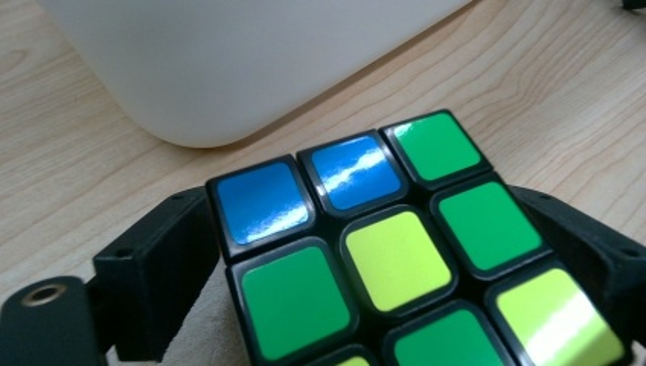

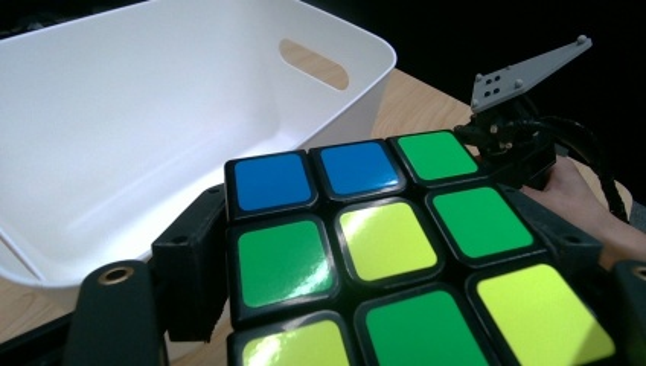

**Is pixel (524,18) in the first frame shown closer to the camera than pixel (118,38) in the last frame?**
yep

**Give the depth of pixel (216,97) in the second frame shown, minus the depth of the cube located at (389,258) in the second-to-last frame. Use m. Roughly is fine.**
0.29 m

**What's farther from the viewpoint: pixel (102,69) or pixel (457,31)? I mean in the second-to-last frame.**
pixel (457,31)

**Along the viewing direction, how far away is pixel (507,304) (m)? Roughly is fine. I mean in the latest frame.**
~0.06 m

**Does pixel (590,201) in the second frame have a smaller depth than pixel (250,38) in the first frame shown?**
nope

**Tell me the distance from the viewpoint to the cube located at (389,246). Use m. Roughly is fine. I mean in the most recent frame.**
~0.07 m

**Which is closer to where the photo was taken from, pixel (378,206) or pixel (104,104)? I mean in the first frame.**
pixel (378,206)

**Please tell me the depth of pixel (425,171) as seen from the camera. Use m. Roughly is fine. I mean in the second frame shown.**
~0.09 m

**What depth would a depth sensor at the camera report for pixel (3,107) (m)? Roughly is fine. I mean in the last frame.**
~0.20 m

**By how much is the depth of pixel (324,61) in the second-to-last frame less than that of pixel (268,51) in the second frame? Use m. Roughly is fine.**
0.21 m

